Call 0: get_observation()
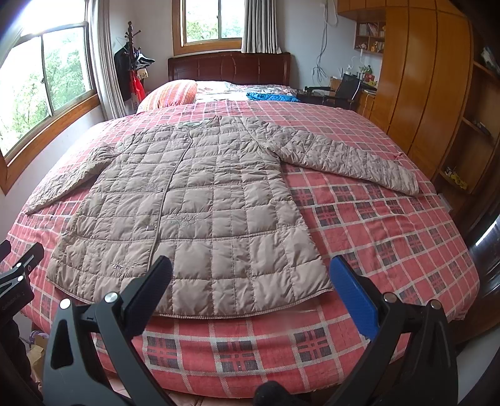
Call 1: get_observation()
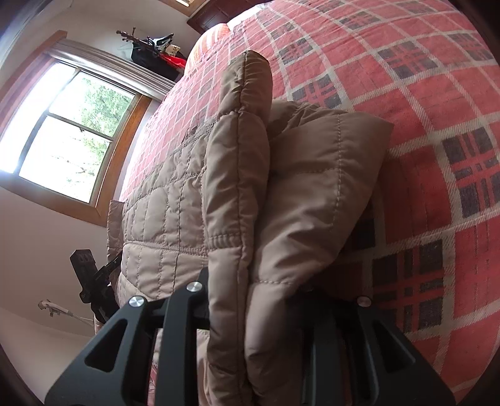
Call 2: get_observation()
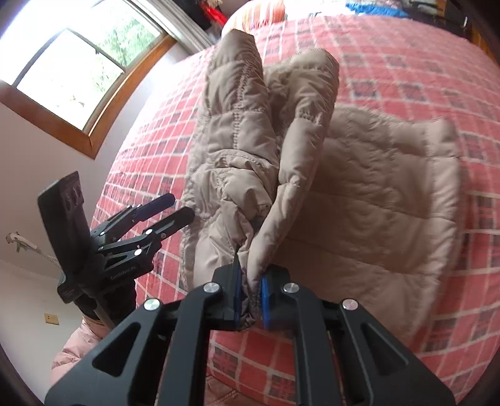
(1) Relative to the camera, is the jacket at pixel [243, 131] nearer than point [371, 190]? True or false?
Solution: True
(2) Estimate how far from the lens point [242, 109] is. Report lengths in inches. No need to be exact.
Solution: 5
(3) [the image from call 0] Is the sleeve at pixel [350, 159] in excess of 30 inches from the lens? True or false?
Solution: False
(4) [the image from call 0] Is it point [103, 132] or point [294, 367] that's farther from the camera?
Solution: point [103, 132]
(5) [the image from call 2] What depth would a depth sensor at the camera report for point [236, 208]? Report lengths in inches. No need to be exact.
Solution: 5
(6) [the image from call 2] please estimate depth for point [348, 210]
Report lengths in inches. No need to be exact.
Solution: 8
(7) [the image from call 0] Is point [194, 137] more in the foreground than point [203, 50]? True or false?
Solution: True
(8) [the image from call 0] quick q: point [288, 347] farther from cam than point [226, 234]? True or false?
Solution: False
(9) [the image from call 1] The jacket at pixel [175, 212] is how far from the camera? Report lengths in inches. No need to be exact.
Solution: 7
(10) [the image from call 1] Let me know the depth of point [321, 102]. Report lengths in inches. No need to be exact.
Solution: 6
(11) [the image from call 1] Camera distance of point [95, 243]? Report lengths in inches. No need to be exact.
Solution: 47
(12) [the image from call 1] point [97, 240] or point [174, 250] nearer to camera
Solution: point [174, 250]
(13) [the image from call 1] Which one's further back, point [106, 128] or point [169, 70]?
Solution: point [169, 70]
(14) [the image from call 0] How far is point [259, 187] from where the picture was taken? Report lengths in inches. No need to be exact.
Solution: 13
